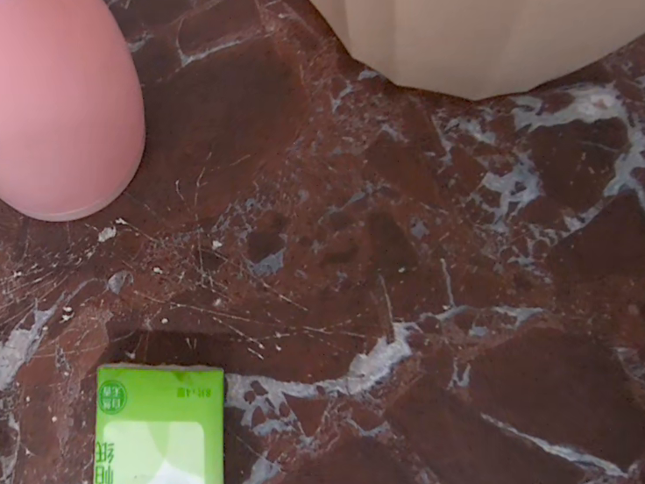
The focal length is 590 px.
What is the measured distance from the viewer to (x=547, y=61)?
260mm

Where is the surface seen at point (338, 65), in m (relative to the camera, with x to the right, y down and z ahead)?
(0.005, -0.083, 0.307)

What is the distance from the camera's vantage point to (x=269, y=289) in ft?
0.92

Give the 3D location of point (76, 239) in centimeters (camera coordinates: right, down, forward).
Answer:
(-11.7, 0.0, 26.3)

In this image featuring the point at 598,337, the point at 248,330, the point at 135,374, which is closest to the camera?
the point at 135,374

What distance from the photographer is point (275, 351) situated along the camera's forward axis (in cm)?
27.6

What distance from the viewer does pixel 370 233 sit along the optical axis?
11.61 inches

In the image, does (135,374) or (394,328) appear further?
(394,328)

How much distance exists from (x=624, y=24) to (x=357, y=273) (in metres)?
0.13

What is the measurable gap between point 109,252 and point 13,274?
0.05 m

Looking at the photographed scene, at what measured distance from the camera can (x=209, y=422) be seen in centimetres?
23.6

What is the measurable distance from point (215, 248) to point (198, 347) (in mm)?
43

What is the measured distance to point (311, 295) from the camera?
0.28 meters

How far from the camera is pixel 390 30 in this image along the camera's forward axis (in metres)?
0.26

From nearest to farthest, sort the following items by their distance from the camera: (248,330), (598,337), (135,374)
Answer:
(135,374) < (248,330) < (598,337)

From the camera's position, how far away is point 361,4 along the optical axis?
0.25m

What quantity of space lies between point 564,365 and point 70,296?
0.22 metres

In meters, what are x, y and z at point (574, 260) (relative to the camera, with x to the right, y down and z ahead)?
(0.106, 0.006, 0.313)

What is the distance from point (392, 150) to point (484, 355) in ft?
0.31

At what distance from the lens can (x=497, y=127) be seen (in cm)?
31.7

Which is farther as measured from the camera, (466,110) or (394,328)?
(466,110)

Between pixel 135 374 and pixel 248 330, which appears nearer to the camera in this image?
pixel 135 374

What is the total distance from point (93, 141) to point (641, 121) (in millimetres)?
259
